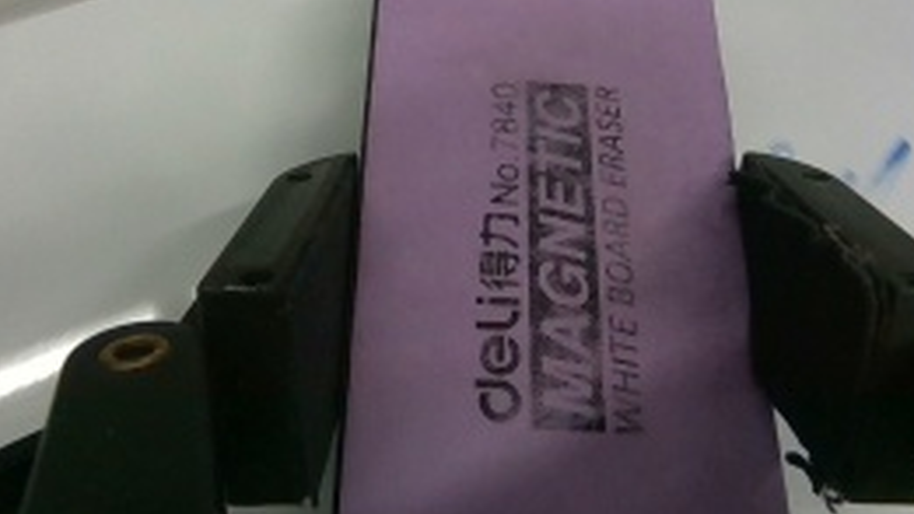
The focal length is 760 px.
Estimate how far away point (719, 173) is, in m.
0.09
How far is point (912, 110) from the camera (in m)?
0.15
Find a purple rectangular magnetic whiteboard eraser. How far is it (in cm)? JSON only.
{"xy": [562, 459], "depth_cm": 7.7}
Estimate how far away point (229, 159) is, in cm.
12.8
